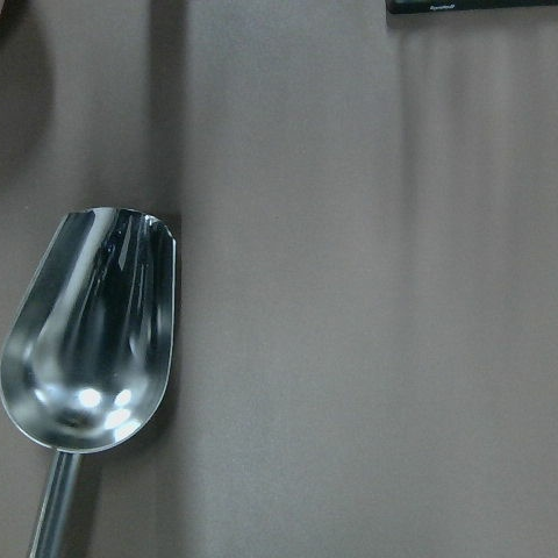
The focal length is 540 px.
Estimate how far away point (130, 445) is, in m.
0.358
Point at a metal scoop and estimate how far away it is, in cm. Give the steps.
Pixel: (92, 331)
Edges: (2, 349), (154, 414)
Span in pixels = √((154 - 2)² + (414 - 349)²) = 165 px
Real span ≈ 9.6 cm
Depth = focal length · real span / span in pixels = 540 · 9.6 / 165 = 31.4 cm
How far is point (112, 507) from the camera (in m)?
0.360
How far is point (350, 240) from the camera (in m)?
0.357
